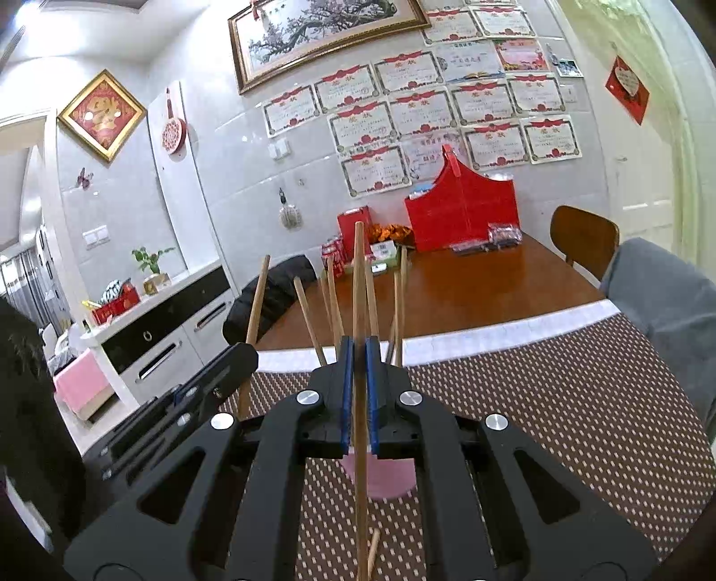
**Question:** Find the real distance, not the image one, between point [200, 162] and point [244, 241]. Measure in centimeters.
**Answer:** 54.9

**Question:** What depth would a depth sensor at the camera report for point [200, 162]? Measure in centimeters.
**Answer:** 129.7

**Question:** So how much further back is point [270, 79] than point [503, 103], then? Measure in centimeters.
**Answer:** 16.5

